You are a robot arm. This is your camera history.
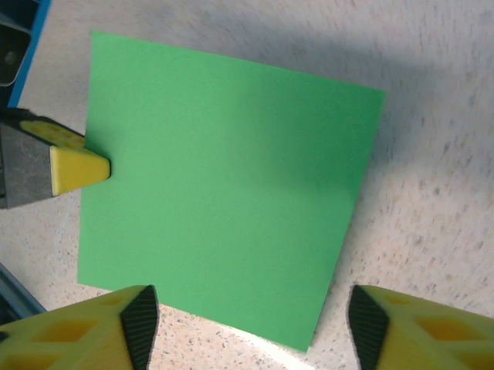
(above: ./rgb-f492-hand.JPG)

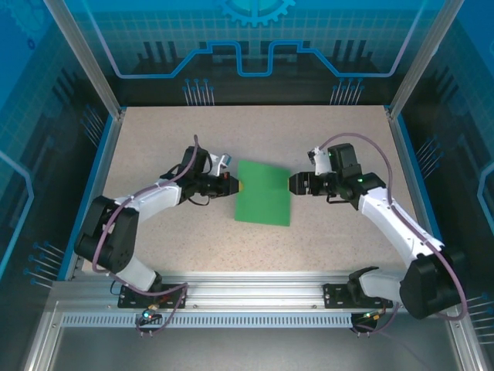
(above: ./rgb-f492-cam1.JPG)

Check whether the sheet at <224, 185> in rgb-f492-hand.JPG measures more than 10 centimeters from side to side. yes
